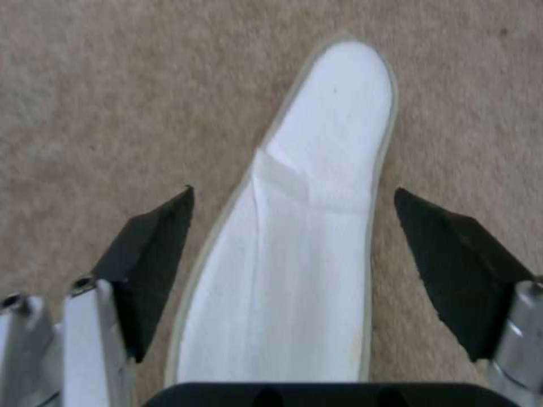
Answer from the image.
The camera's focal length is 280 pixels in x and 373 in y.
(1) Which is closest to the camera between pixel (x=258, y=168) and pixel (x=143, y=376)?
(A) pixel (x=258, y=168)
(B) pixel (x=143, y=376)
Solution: (B) pixel (x=143, y=376)
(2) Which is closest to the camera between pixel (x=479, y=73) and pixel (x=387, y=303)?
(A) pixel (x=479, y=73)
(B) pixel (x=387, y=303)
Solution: (B) pixel (x=387, y=303)
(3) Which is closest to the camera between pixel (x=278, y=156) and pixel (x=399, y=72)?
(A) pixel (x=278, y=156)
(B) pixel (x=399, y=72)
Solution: (A) pixel (x=278, y=156)
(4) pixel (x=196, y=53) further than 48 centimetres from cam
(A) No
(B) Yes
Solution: (A) No
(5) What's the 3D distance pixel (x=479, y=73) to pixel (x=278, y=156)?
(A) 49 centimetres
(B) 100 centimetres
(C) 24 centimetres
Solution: (C) 24 centimetres
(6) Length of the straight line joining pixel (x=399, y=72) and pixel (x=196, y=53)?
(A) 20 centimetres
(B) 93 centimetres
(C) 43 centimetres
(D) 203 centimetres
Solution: (A) 20 centimetres
